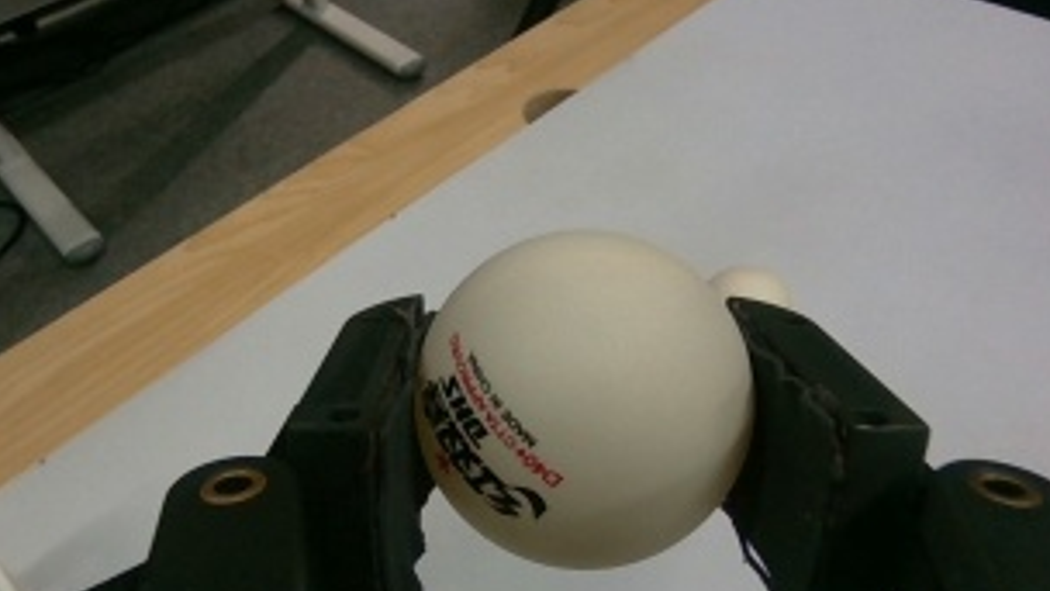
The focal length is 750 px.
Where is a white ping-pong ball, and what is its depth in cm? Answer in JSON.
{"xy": [581, 364], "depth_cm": 7.9}
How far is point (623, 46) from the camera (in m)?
0.527
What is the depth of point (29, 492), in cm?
30.5
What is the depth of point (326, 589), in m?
0.078
